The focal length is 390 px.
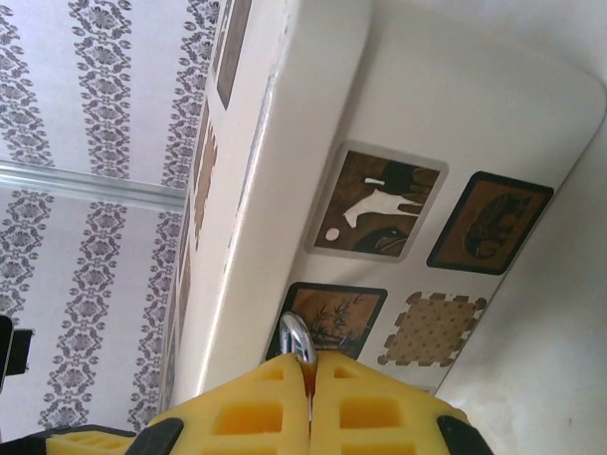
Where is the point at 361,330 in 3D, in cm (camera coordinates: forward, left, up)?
(11.0, -1.6, -2.9)

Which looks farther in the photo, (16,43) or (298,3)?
(16,43)

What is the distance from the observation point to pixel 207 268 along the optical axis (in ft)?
0.358

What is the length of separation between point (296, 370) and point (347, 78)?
0.059 metres

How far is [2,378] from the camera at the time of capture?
0.188 meters

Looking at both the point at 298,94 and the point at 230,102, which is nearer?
the point at 298,94

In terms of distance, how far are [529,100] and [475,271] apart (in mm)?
47

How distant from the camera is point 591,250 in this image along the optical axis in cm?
9.4

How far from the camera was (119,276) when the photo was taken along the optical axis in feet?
2.492

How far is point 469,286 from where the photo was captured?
0.113 meters

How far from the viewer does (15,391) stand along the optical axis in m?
0.627

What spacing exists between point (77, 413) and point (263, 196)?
0.746 metres

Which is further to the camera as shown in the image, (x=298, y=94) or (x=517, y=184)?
(x=517, y=184)

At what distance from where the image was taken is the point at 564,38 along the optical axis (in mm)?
109

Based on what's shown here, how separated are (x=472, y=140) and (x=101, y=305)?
2.554 feet

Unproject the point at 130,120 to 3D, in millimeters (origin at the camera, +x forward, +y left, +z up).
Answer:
(650, 288, 178)

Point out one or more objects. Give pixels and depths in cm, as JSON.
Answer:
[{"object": "wall", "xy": [85, 84], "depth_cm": 57.6}]

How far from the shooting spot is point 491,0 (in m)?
0.138
